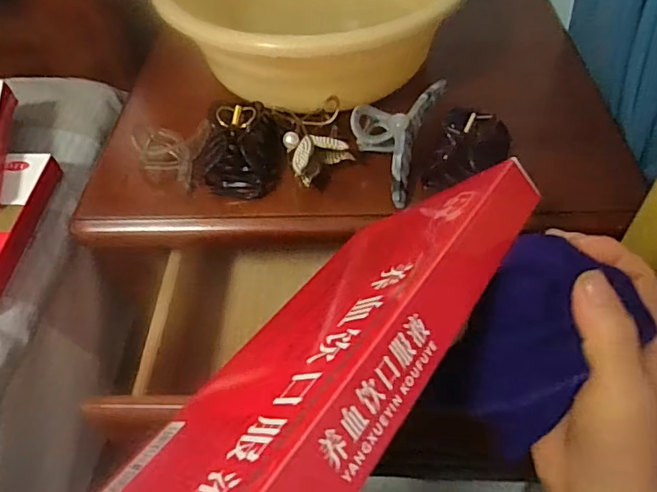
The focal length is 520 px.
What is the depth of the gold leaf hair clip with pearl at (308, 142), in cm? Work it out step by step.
Endpoints: (286, 110), (310, 187)
Physical size ≈ 7.2 cm
Apparent size = √((310 − 286)² + (187 − 110)²) = 81 px
Distance from the camera = focal length × physical size ÷ apparent size = 520 × 7.2 ÷ 81 = 46.2 cm
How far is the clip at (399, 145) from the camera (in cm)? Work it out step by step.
Endpoints: (440, 80), (396, 209)
Physical size ≈ 11.9 cm
Apparent size = √((440 − 396)² + (209 − 80)²) = 136 px
Distance from the camera = focal length × physical size ÷ apparent size = 520 × 11.9 ÷ 136 = 45.5 cm
